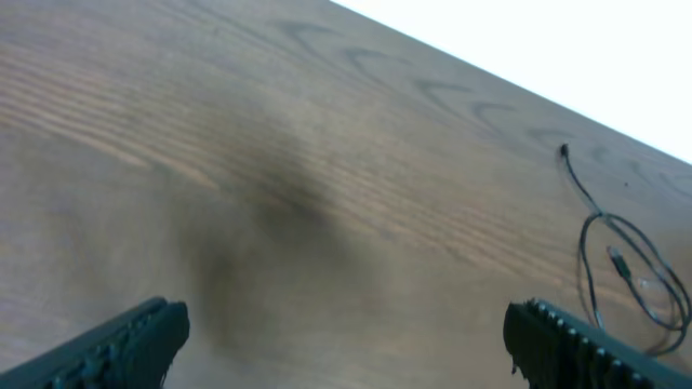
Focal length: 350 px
<question>Which is nearer in depth, the surface at (184, 229) or the surface at (546, 228)?</question>
<answer>surface at (184, 229)</answer>
<question>Which is nearer in depth, the surface at (263, 112) or the surface at (105, 309)?</question>
<answer>surface at (105, 309)</answer>
<question>Which is nearer in depth, the surface at (216, 223) or the surface at (470, 67)?</question>
<answer>surface at (216, 223)</answer>
<question>Depth to the surface at (227, 77), please. Answer in inches. Round it.</question>
<answer>15</answer>
